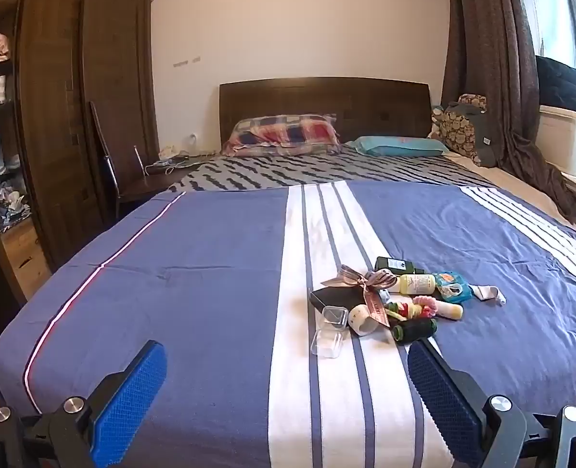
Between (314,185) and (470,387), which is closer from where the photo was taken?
(470,387)

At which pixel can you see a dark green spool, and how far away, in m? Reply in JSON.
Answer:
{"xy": [414, 330], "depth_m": 0.319}

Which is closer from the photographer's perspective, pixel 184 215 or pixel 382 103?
pixel 184 215

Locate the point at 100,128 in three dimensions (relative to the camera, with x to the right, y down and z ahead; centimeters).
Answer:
(-106.2, -62.4, 137.4)

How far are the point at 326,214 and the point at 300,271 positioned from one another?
28.5 centimetres

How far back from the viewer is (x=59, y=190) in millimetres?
1185

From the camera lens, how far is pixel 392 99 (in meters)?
1.844

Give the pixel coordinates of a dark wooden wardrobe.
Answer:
(48, 117)

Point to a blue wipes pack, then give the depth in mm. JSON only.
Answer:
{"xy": [450, 283], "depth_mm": 400}

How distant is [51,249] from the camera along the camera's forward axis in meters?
1.131

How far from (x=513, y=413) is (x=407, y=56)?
231.8 cm

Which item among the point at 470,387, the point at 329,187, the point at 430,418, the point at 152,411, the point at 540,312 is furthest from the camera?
the point at 329,187

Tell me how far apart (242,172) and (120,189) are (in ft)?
2.547

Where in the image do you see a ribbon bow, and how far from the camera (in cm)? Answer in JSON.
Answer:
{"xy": [368, 283], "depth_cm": 39.6}

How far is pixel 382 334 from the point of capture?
13.66 inches

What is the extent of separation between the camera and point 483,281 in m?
0.423

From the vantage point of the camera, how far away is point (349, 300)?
388 mm

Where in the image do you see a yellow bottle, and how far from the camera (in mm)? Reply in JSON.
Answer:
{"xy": [416, 283], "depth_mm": 415}

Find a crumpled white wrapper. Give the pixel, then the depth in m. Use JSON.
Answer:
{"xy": [489, 294], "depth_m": 0.375}

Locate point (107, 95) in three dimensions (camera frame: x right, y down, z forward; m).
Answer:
(-1.112, -0.883, 1.444)

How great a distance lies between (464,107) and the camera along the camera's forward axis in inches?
60.74

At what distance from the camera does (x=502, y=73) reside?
1119 mm

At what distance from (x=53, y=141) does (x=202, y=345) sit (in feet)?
4.726
